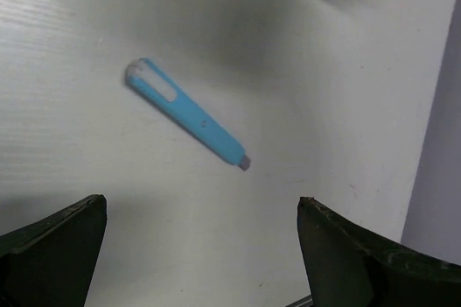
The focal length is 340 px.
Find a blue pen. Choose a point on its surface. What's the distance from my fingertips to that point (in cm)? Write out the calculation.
Where the fingertips would meet: pixel (199, 203), depth ≈ 14.9 cm
Blue pen: pixel (145, 78), depth ≈ 21.2 cm
Forward = object depth − fingertip depth = 21.2 − 14.9 = 6.3 cm
Right of the fingertips ≈ -3.6 cm
Down from the fingertips ≈ -7.0 cm
Total distance = √(forward² + right² + down²) = √(6.3² + (-3.6)² + (-7.0)²) = 10.1 cm
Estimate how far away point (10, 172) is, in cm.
18.5
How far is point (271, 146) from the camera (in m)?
0.325
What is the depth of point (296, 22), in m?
0.310
